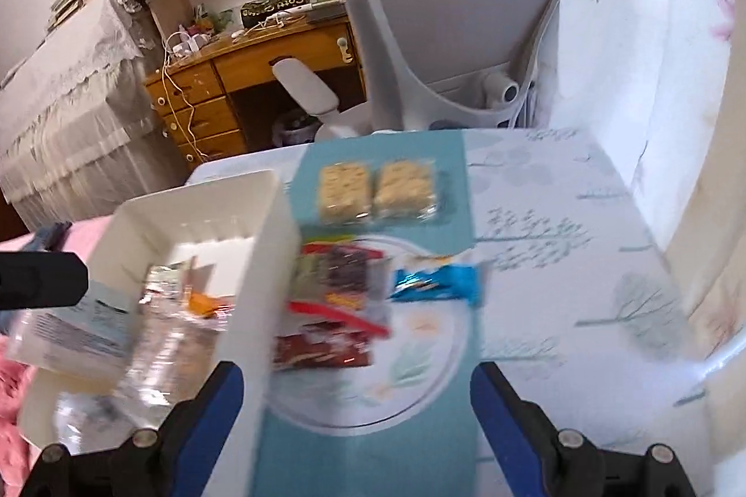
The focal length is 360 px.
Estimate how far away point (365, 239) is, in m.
0.374
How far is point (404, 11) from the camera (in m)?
0.394
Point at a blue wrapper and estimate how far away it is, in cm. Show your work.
Position in the image: (447, 282)
Opposite edges: (394, 281), (479, 286)
Span in the image = √((479 − 394)² + (286 − 281)²) = 85 px
True span ≈ 7.6 cm
Distance from the camera = focal length × true span ÷ span in the image = 360 × 7.6 ÷ 85 = 32.2 cm
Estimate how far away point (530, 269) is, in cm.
30.8
